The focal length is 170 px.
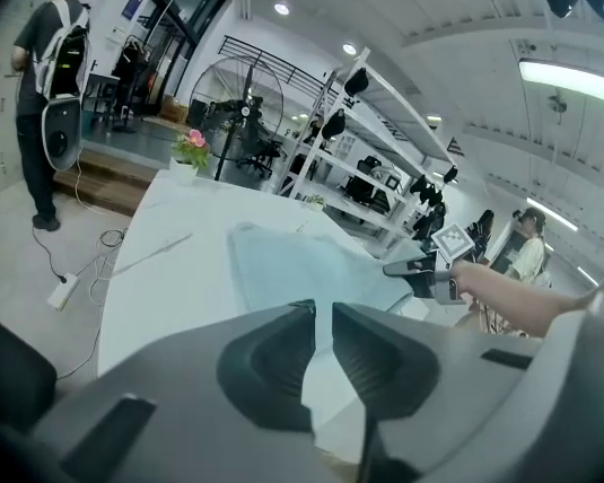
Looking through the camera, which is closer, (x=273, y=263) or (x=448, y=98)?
(x=273, y=263)

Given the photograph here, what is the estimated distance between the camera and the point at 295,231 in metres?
0.526

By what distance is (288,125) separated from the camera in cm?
558.7

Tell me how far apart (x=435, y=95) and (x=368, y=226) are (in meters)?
2.589

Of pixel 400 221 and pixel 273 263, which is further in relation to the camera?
pixel 400 221

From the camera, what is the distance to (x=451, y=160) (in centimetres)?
162.6

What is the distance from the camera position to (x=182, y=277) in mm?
237

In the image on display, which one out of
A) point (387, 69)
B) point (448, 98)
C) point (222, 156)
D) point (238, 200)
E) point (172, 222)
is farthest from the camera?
point (387, 69)

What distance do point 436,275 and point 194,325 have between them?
39.5 centimetres

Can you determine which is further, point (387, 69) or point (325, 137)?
point (387, 69)

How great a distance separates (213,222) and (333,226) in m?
0.491

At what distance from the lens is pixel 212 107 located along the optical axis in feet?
3.072

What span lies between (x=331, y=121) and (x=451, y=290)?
4.364 ft

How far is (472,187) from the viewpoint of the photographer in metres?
3.466

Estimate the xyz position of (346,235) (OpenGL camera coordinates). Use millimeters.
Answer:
(184, 25, -698)

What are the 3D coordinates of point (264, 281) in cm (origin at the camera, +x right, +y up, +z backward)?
(-6.8, -7.3, -30.9)

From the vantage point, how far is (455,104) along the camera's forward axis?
1545 mm

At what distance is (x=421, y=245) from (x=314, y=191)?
131.6 cm

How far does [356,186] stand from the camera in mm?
2874

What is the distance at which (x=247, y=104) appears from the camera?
3.245 feet

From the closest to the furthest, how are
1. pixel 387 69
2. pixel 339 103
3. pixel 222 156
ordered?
pixel 339 103 < pixel 222 156 < pixel 387 69

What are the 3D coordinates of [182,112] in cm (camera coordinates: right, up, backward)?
(-361.4, 359.6, -364.2)

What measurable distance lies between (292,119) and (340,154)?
2.294m
